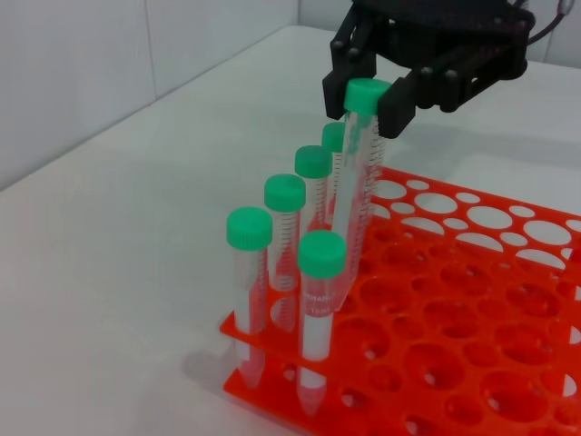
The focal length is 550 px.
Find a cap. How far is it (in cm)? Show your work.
Location: (321, 247)
Edges: (299, 254), (346, 254)
Apparent size = 346 - 299 = 47 px
True size ≈ 2.0 cm
Depth = focal length · true size / apparent size = 550 · 2.0 / 47 = 23.4 cm
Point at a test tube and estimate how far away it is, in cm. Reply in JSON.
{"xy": [249, 227], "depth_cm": 24.1}
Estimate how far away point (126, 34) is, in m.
0.560
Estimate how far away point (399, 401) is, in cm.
24.2
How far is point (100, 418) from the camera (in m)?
0.290
